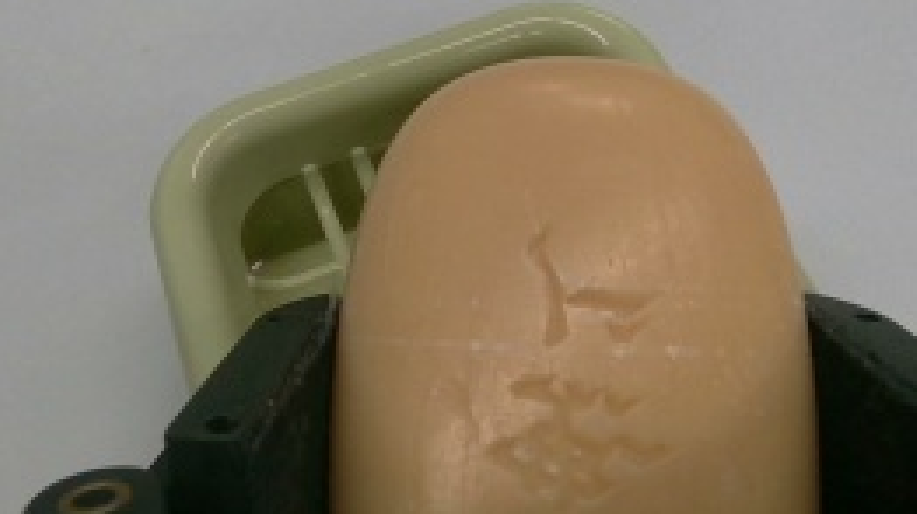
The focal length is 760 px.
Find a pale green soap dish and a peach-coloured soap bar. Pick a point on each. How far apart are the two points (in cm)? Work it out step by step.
Pale green soap dish: at (267, 169), depth ≈ 12.5 cm
Peach-coloured soap bar: at (579, 449), depth ≈ 7.4 cm
Offset across the image ≈ 5.8 cm
Depth offset = 12.5 - 7.4 = 5.1 cm
Total distance = √(offset across the image² + depth offset²) = √(5.8² + 5.1²) = 7.7 cm
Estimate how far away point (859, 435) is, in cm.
8.0
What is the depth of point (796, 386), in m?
0.082
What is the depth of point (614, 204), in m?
0.083
